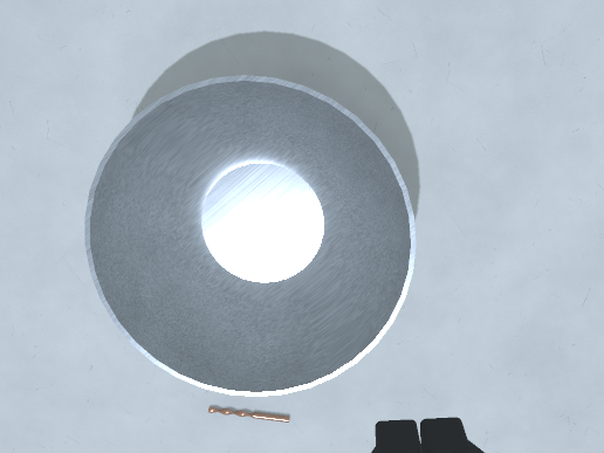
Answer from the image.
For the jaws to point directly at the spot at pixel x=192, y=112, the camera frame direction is up.
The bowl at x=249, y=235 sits 32.6 cm from the gripper's fingertips.
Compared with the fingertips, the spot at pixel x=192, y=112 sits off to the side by 10.5 cm to the left.
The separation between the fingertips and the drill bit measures 36.4 cm.
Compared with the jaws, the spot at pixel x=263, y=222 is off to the left.
